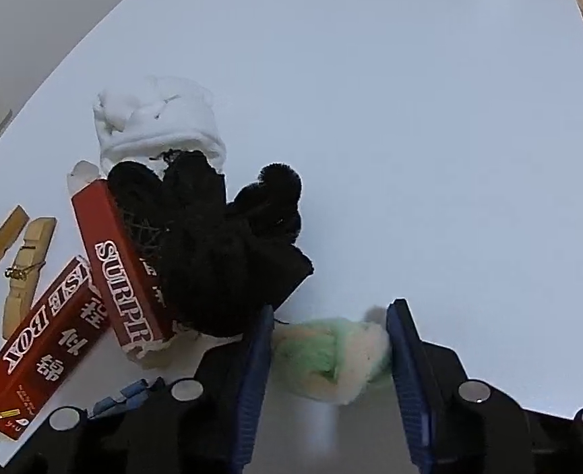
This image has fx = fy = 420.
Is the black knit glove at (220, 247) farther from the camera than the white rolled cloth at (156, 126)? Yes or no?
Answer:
no
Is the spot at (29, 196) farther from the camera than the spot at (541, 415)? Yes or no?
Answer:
yes
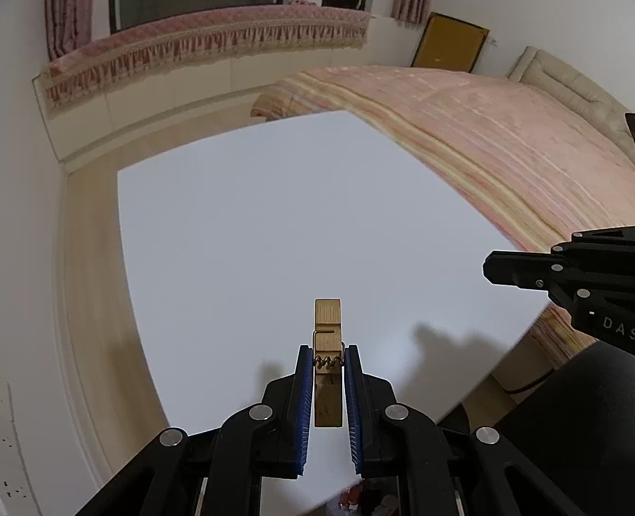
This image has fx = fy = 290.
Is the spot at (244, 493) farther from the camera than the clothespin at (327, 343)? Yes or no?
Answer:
no
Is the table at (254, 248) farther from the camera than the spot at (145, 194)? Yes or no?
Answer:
no
